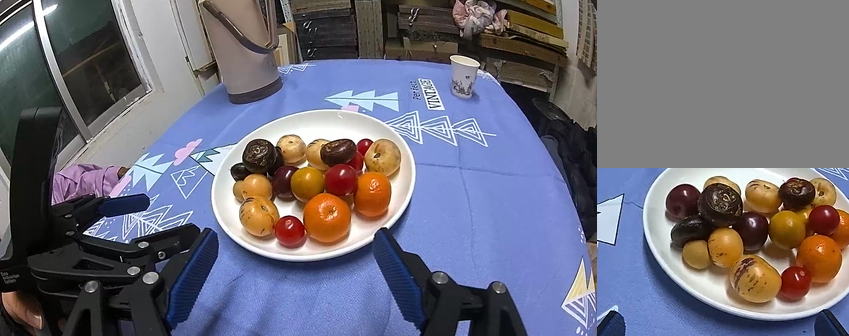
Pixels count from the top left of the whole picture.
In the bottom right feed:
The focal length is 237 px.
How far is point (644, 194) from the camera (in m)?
0.309
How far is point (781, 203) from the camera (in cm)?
27.2
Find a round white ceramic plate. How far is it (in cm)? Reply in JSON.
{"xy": [680, 275], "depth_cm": 20.8}
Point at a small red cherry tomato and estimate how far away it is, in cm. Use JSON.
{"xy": [795, 282], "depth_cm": 20.0}
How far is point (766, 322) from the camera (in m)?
0.210
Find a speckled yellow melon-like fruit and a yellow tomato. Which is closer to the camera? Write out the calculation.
Speckled yellow melon-like fruit: pixel (755, 278), depth ≈ 18.5 cm
Yellow tomato: pixel (786, 230), depth ≈ 21.8 cm
Comparison: 18.5 < 21.8
Closer: speckled yellow melon-like fruit
